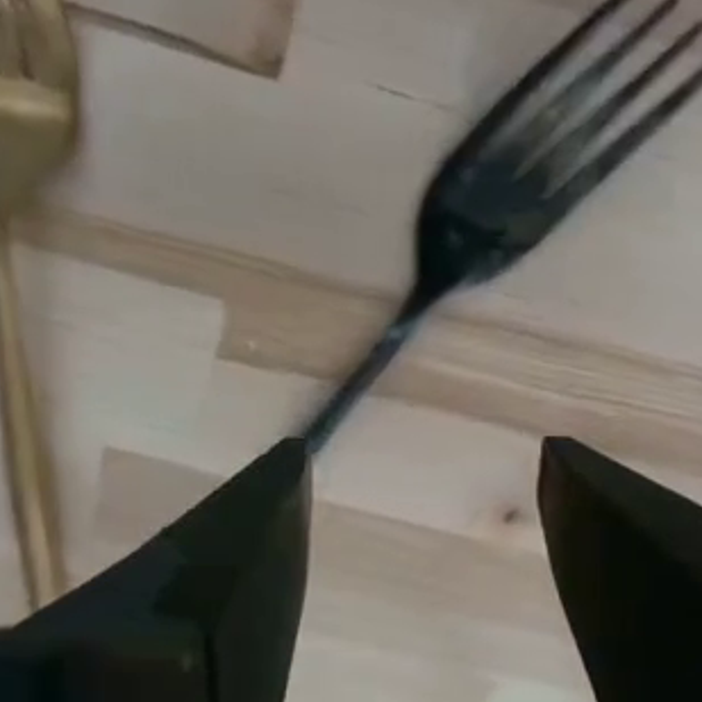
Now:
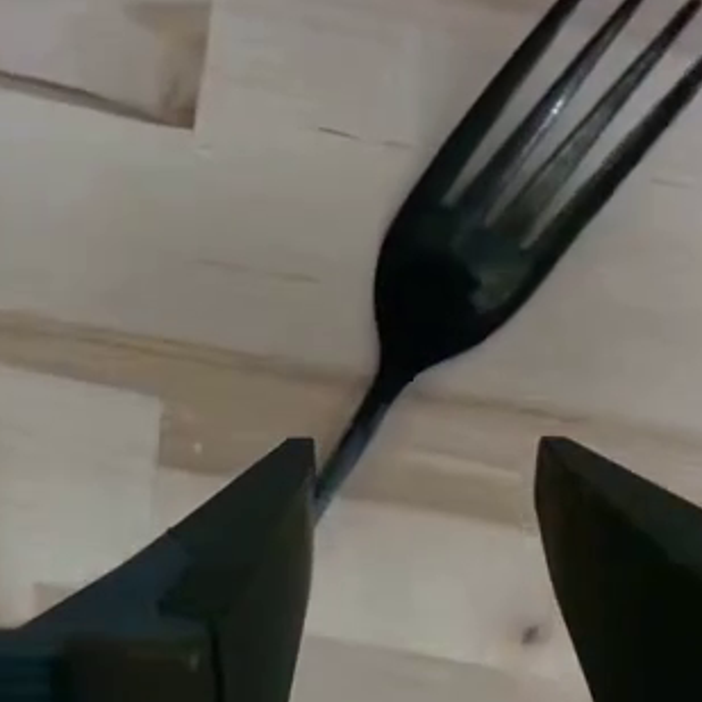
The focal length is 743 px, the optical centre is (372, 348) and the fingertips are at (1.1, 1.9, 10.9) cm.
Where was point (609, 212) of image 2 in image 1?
[616, 178]
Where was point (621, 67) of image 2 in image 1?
[638, 67]
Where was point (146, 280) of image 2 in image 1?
[223, 201]
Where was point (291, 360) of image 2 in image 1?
[338, 277]
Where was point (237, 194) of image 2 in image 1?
[308, 136]
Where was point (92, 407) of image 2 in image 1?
[167, 305]
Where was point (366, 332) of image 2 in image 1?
[405, 260]
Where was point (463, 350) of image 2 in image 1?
[482, 281]
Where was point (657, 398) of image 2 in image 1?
[633, 329]
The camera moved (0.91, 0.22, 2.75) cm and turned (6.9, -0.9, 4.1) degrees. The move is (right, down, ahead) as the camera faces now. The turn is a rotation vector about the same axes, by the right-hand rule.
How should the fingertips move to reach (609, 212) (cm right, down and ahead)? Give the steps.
In image 1: (616, 178)
Lens distortion: small
Without the rotation = (616, 178) rotated by (-6.9, 0.9, -4.1) degrees = (614, 252)
Shift in y = 252 - 212 = 40 px
Pixels from centre = 252 - 348 = -96 px
Depth = (focal length · move down - pixels from centre · move ahead) / shift = (743 · 0.22 - (-96) · 2.75) / 40 = (163.46 - (-264)) / 40 = 427.46 / 40 = 10.7 cm
Right of the camera = (x - centre x) · depth / focal length = (609 - 372) · 10.7 / 743 = 3.4 cm
Down from the camera = (y - centre y) · depth / focal length = (212 - 348) · 10.7 / 743 = -2.0 cm
From the fingertips = (right, down, depth) - fingertips = (3.4, -2.0, 10.7) - (1.1, 1.9, 10.9) = (2.3, -3.9, -0.2) cm
Would the fingertips close on that exact spot? no
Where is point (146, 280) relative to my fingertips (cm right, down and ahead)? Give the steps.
In image 1: (223, 201)
Lens distortion: small
Without the rotation = (223, 201) rotated by (-6.9, 0.9, -4.1) degrees = (231, 303)
Shift in x = 231 - 146 = 85 px
Pixels from centre = 231 - 372 = -141 px
Depth = (focal length · move right - pixels from centre · move ahead) / shift = (743 · 0.91 - (-141) · 2.75) / 85 = (676.13 - (-387.75)) / 85 = 1063.88 / 85 = 12.5 cm
Right of the camera = (x - centre x) · depth / focal length = (146 - 372) · 12.5 / 743 = -3.8 cm
Down from the camera = (y - centre y) · depth / focal length = (280 - 348) · 12.5 / 743 = -1.1 cm
From the fingertips = (right, down, depth) - fingertips = (-3.8, -1.1, 12.5) - (1.1, 1.9, 10.9) = (-4.9, -3.0, 1.6) cm
Would the fingertips close on that exact spot? no
